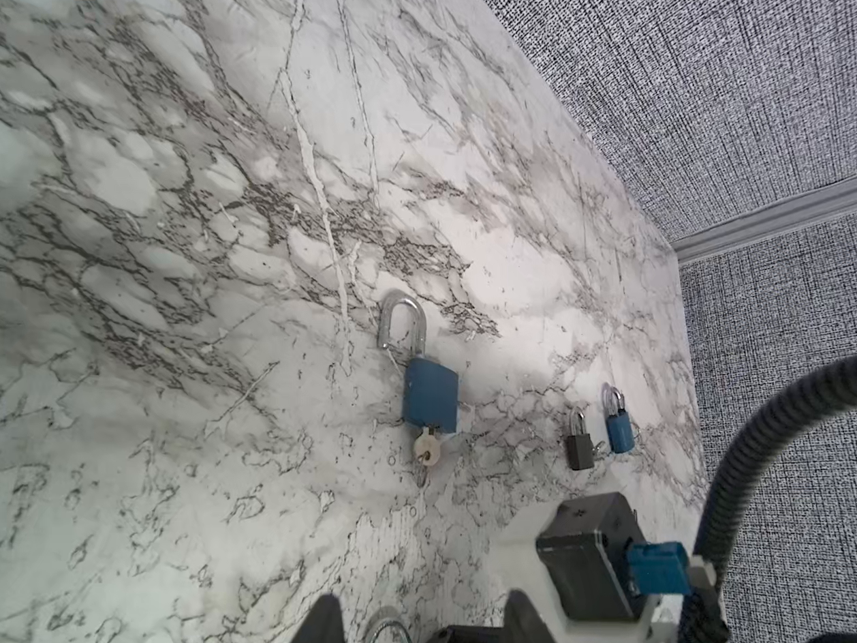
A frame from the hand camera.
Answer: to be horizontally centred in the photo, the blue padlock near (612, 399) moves left.
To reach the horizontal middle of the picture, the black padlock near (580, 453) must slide left.
